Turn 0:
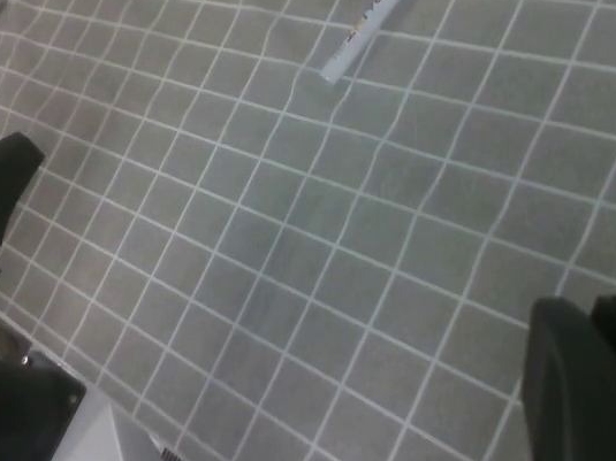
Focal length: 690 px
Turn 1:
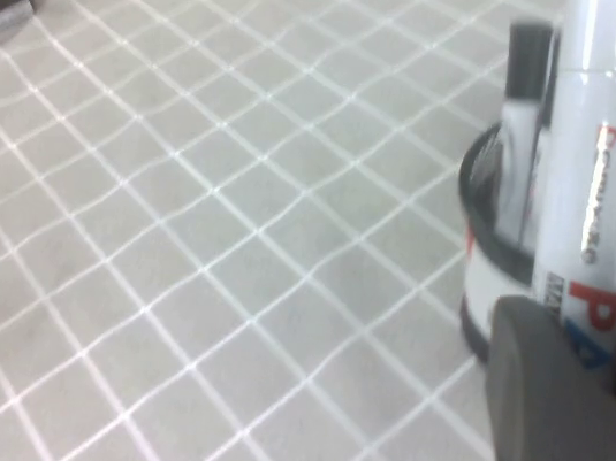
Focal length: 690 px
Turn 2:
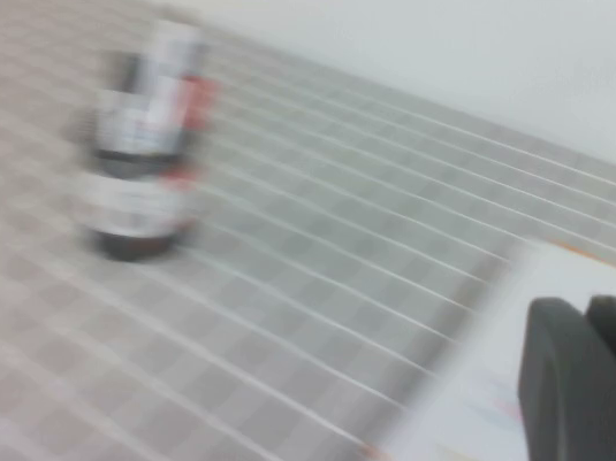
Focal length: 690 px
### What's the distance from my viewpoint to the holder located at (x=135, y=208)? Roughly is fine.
433 millimeters

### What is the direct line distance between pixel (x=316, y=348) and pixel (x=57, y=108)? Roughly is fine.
348 millimeters

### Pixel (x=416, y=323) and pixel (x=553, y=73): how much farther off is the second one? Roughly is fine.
182 millimeters

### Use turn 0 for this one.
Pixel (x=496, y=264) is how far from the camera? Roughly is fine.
358 millimeters

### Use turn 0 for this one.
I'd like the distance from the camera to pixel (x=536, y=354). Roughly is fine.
110 millimeters

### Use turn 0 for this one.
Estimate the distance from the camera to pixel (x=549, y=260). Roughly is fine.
345 millimeters

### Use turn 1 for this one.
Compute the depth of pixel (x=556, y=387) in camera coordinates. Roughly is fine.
84 millimeters

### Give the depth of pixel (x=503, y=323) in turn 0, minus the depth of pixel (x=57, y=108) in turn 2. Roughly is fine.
-252 millimeters

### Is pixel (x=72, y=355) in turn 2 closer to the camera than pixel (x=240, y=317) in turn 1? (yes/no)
no

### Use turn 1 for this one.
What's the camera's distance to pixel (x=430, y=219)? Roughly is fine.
332 millimeters

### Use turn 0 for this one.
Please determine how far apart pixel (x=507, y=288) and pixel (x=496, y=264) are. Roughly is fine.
14 millimeters

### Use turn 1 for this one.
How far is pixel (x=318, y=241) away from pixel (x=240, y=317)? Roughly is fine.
54 millimeters

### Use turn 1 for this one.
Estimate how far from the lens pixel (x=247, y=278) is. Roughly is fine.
323 millimeters

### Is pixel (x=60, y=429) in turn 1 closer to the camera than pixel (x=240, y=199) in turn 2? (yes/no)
yes

